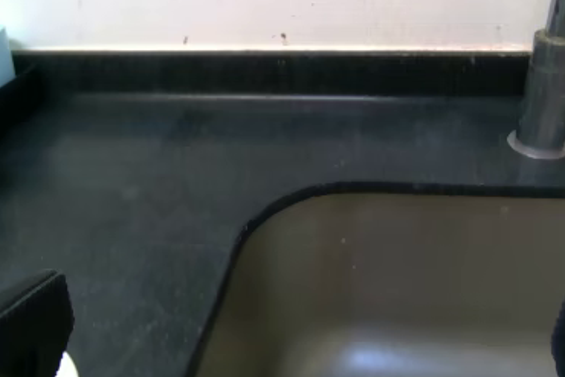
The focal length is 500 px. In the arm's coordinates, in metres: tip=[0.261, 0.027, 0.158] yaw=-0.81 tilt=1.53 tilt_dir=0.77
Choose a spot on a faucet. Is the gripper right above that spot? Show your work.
Faucet: at (564, 87)
Where the gripper would land: below the picture
Error right in the picture ≈ 0.172 m
Error up in the picture ≈ 0.269 m
Picture right, in the arm's axes = (cos(yaw), sin(yaw)) = (cos(-0.81), sin(-0.81)) = (0.689, -0.724)
Picture up, in the arm's axes = (-sin(yaw), cos(yaw)) = (0.724, 0.689)
Move = error right * picture right + error up * picture up = 0.172 * (0.689, -0.724) + 0.269 * (0.724, 0.689) = (0.313, 0.061) m
Goal = tip + move = (0.261, 0.027) + (0.313, 0.061) = (0.574, 0.088) m
Distance to move = sqrt(0.313^2 + 0.061^2) = 0.319 m
Lined up (within 0.02 m)? 0.319 >= 0.02, so no
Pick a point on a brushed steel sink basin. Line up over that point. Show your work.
Brushed steel sink basin: at (391, 301)
Where the gripper would land: below the picture
Error right in the picture ≈ 0.039 m
Error up in the picture ≈ 0.203 m
Picture right, in the arm's axes = (cos(yaw), sin(yaw)) = (cos(-0.81), sin(-0.81)) = (0.689, -0.724)
Picture up, in the arm's axes = (-sin(yaw), cos(yaw)) = (0.724, 0.689)
Move = error right * picture right + error up * picture up = 0.039 * (0.689, -0.724) + 0.203 * (0.724, 0.689) = (0.174, 0.112) m
Goal = tip + move = (0.261, 0.027) + (0.174, 0.112) = (0.435, 0.139) m
Distance to move = sqrt(0.174^2 + 0.112^2) = 0.207 m
Lined up before moving (within 0.02 m)? 0.207 >= 0.02, so no
